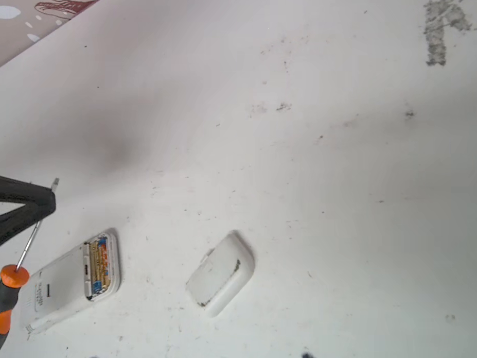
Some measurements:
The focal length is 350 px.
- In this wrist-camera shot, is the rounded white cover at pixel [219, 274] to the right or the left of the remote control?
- Right.
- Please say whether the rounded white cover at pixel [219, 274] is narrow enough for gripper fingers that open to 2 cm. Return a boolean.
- False
